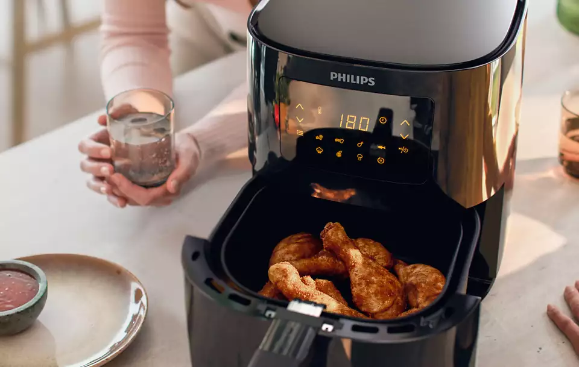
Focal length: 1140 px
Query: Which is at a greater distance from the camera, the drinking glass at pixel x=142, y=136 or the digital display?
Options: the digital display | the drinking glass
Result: the drinking glass
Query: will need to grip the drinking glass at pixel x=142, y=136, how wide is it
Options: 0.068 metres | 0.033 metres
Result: 0.068 metres
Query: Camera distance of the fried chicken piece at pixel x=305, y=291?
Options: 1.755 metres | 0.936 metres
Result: 0.936 metres
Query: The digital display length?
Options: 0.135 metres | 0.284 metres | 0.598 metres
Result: 0.135 metres
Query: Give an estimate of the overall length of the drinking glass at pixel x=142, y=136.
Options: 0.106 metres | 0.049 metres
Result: 0.106 metres
